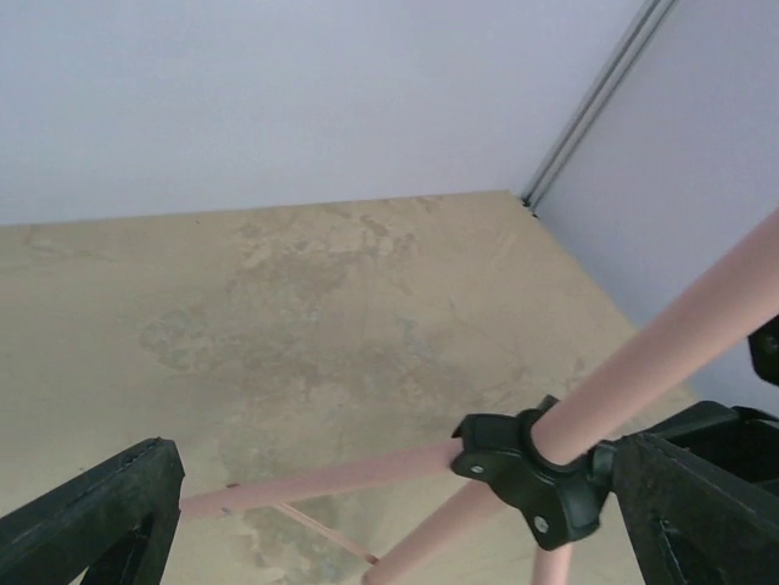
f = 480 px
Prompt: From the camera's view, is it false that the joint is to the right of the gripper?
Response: no

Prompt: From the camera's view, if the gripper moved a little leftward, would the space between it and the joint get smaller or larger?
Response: larger

